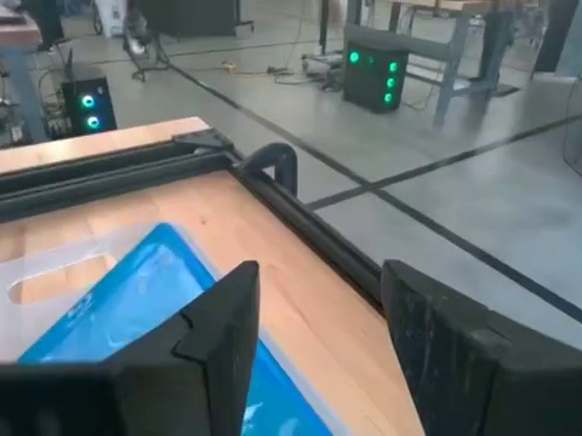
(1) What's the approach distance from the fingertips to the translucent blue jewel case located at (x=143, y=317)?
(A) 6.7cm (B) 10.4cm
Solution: (A)
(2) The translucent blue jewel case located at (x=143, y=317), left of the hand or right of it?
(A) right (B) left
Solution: (B)
